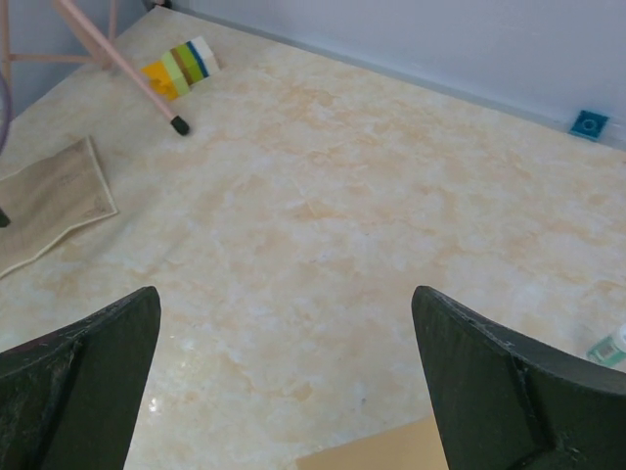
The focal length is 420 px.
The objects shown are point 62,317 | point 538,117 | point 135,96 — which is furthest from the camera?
point 135,96

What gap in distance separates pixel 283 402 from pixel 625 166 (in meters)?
0.455

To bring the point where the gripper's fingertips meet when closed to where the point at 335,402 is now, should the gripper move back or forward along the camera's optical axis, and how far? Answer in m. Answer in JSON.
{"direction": "forward", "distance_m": 0.245}

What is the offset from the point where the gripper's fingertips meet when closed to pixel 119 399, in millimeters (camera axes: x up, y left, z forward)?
(-22, 42, -38)

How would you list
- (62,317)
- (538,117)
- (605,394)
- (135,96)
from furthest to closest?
1. (135,96)
2. (538,117)
3. (62,317)
4. (605,394)

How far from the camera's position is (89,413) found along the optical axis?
93 mm

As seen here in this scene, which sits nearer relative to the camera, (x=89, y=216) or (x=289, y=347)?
(x=289, y=347)

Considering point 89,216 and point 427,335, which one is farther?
point 89,216

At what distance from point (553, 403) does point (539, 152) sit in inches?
20.20

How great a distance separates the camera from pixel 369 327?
0.427 m

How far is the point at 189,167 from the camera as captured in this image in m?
0.578

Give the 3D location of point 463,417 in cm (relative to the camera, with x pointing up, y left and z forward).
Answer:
(-4.6, -3.7, 10.6)

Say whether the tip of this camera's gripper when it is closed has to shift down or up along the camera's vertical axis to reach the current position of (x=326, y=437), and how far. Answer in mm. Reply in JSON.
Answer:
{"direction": "down", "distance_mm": 160}

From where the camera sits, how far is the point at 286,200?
52.6 centimetres

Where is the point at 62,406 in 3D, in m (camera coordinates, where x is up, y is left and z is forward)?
(-0.035, 0.051, 0.083)

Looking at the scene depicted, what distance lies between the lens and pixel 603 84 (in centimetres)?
48.8

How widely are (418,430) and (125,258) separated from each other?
1.252 ft

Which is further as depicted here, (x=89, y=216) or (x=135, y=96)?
(x=135, y=96)

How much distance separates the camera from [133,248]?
0.520m

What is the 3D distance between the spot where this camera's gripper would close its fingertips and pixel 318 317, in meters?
0.298

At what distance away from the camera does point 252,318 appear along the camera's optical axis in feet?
1.473

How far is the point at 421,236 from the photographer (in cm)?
47.4

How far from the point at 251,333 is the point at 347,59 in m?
0.457

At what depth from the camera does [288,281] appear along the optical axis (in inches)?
18.37

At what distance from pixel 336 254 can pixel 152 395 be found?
0.243 m

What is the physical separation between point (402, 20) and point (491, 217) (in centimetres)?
29.9

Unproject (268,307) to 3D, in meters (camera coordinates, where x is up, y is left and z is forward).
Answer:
(-0.078, 0.048, 0.453)
